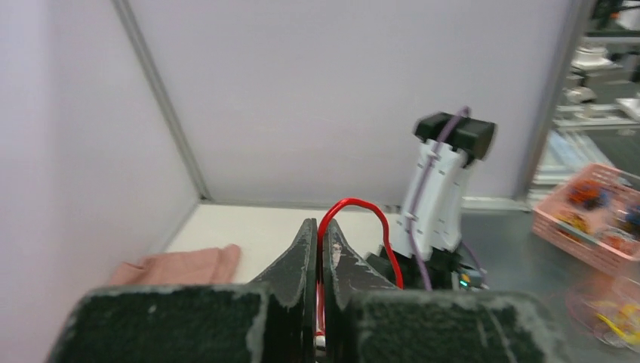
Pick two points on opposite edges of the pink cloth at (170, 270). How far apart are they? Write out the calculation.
True size ≈ 30.7 cm
Opposite edges: (110, 279), (237, 262)
Apparent size = sqrt((237 - 110)^2 + (279 - 262)^2) = 128 px
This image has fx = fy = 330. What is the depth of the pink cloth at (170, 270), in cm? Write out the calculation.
Depth = focal length * true size / apparent size = 330 * 30.7 / 128 = 79.1 cm
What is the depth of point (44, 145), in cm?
65.5
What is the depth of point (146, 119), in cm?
91.4
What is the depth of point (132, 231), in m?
0.869
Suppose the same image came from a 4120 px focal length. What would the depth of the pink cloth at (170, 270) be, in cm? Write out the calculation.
Depth = focal length * true size / apparent size = 4120 * 30.7 / 128 = 988.2 cm
